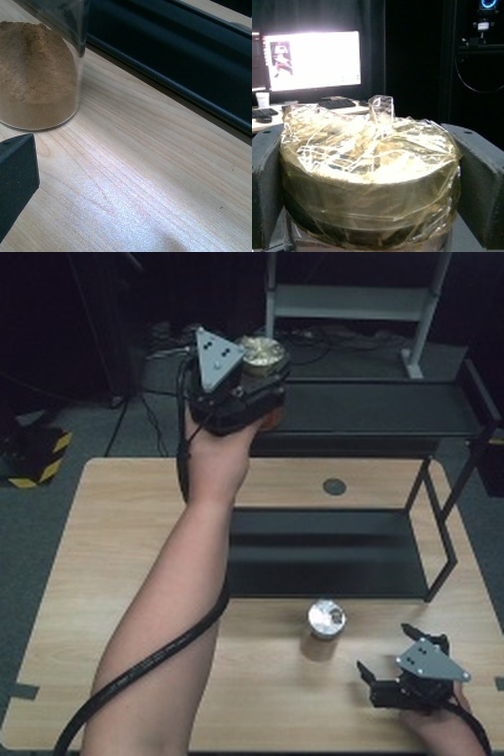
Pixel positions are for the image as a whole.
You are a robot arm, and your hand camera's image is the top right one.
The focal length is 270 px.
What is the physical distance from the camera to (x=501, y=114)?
1.27 metres

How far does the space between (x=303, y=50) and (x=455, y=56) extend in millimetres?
1069

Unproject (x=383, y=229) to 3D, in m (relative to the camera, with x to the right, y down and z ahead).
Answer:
(0.001, 0.027, 0.072)

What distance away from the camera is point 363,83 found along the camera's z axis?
2.26 m

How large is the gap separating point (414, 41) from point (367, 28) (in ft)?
2.77

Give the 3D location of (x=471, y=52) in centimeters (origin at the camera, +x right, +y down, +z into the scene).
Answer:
(40.7, -32.7, 126.7)

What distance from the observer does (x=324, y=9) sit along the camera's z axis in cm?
206.3

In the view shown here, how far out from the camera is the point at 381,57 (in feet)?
7.49

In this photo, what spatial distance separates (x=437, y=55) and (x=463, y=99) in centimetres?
25.4

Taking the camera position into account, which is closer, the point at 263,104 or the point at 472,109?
the point at 472,109

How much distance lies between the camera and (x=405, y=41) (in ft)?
4.96

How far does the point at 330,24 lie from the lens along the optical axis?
2102 mm

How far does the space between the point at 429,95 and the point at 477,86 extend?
232mm

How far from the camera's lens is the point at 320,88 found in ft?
6.46

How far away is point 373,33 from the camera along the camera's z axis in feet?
7.27

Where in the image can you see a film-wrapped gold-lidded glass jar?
[369,165]

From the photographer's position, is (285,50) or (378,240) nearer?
(378,240)

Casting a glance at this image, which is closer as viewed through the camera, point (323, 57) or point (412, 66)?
point (412, 66)
